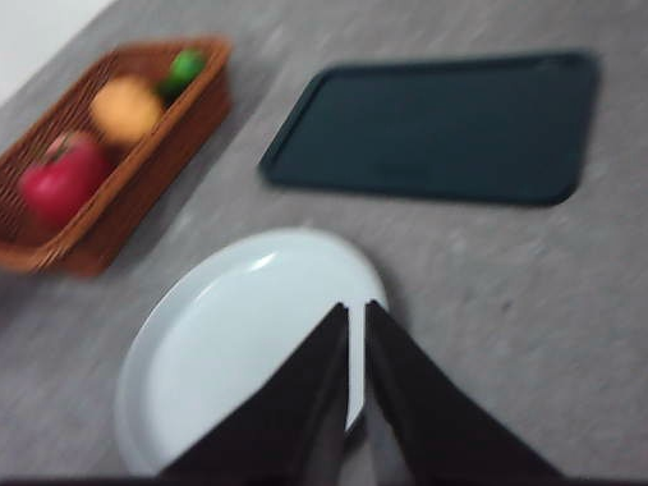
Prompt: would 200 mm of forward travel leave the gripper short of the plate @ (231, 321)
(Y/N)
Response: Y.

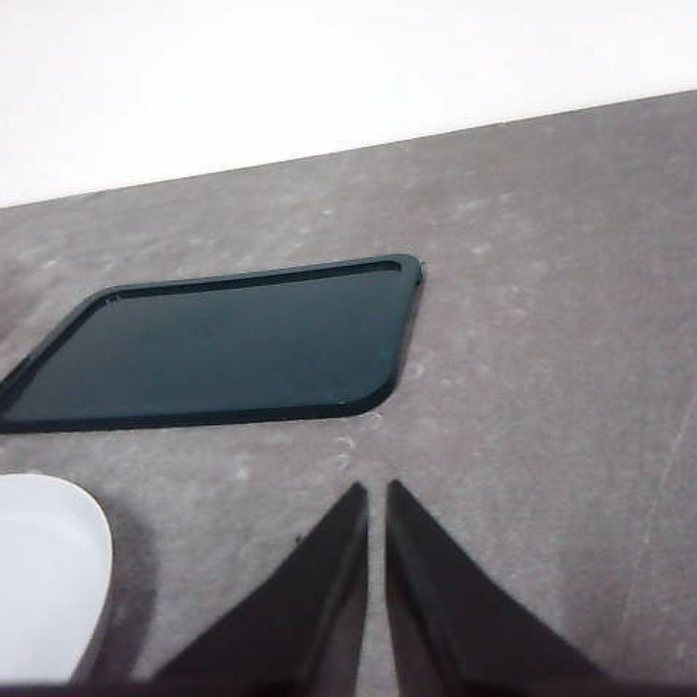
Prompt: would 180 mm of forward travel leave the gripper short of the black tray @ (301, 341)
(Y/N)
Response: Y.

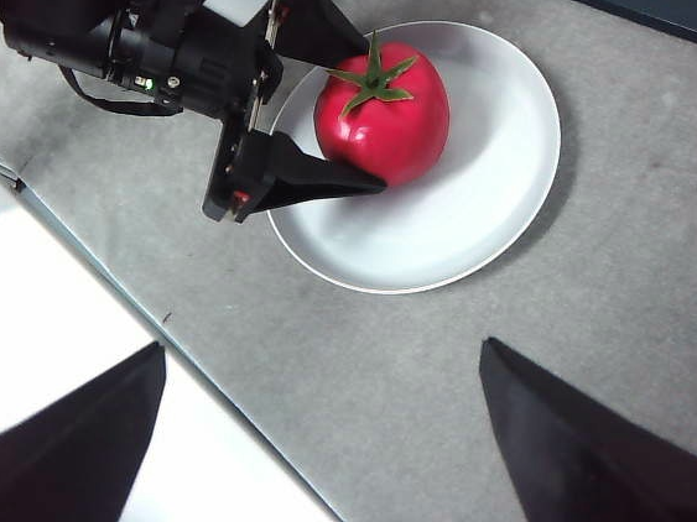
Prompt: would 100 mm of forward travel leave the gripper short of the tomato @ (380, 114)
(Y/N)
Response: Y.

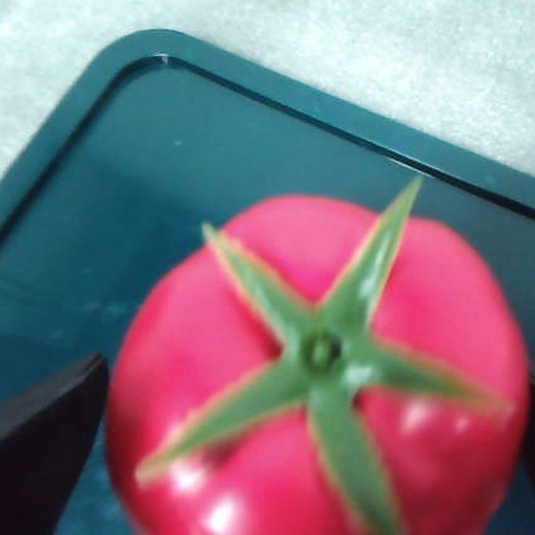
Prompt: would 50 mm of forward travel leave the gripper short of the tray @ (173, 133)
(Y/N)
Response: Y.

